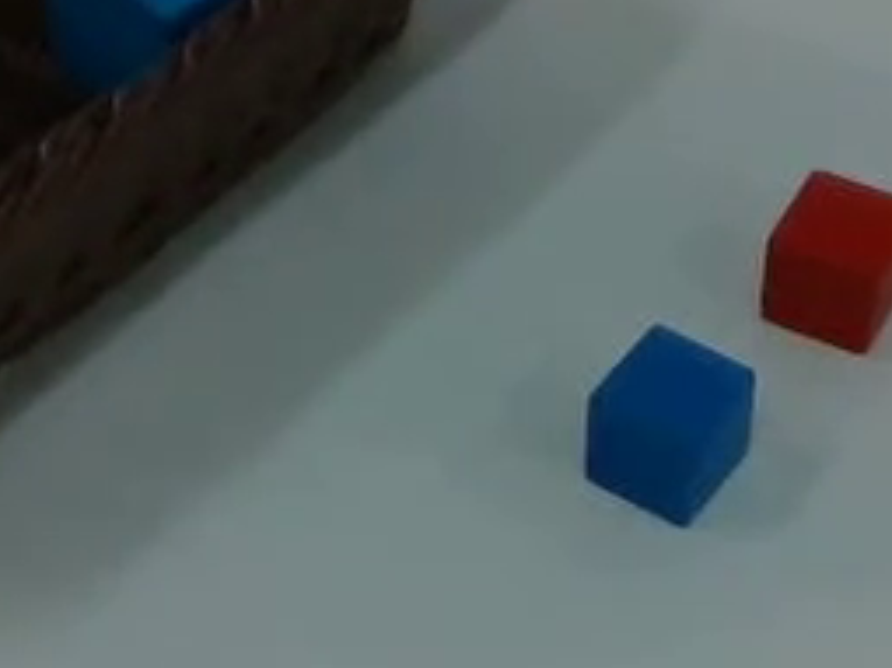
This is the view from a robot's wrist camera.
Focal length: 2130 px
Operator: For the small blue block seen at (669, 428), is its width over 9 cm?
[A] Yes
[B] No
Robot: B
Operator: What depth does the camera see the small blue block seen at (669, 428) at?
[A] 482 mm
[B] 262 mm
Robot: A
